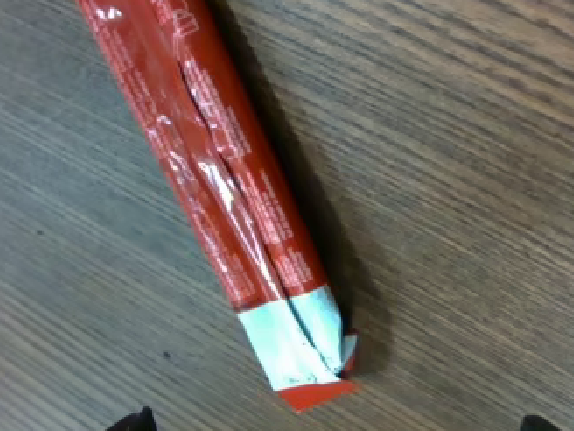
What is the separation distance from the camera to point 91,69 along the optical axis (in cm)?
15.0

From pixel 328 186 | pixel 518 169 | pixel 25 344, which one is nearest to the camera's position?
pixel 518 169

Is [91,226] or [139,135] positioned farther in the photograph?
[91,226]

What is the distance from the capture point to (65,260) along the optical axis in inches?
7.28

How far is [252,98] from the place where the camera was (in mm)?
131

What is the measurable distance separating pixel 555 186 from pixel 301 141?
2.15 inches

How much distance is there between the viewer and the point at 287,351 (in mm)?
135

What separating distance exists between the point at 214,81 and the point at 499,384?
93mm

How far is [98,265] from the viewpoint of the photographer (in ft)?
0.585

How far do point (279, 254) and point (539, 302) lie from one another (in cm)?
5.7

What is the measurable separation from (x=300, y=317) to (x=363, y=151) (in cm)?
4.0

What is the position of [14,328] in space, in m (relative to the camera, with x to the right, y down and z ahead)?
(-0.099, 0.041, 0.214)

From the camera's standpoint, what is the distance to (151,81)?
0.418 ft

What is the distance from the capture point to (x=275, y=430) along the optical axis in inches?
6.66

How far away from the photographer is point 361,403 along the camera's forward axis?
0.149 m

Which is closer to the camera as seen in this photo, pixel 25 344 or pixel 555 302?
pixel 555 302

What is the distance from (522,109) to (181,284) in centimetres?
10.4

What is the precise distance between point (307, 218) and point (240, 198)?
0.018 m

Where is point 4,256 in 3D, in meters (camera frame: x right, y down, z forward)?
(-0.095, 0.014, 0.200)

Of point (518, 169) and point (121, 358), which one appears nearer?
point (518, 169)

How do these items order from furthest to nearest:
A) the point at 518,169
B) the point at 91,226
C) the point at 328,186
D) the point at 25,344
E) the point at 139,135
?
the point at 25,344
the point at 91,226
the point at 139,135
the point at 328,186
the point at 518,169

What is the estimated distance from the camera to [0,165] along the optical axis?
0.596ft

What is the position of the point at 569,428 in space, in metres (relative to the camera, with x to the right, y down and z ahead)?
(0.065, 0.049, 0.122)
